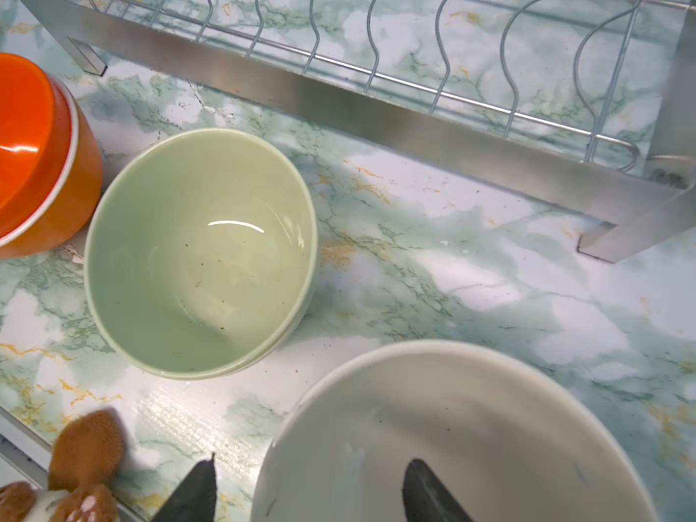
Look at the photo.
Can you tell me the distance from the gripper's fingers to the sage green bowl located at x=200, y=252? 5.9 inches
